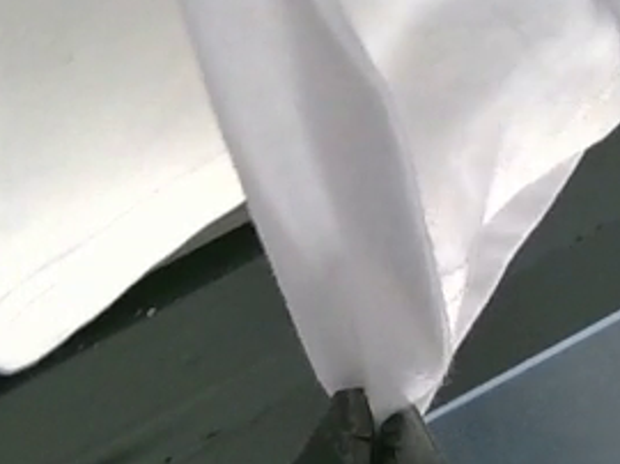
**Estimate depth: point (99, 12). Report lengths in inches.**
6.7 inches.

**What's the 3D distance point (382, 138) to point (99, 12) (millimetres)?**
66 millimetres.

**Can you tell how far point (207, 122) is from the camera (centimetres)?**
19.6 centimetres.

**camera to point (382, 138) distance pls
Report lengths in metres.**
0.132 metres.

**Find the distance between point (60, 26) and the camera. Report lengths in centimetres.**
16.9 centimetres.

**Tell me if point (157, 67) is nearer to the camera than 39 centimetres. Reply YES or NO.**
YES.

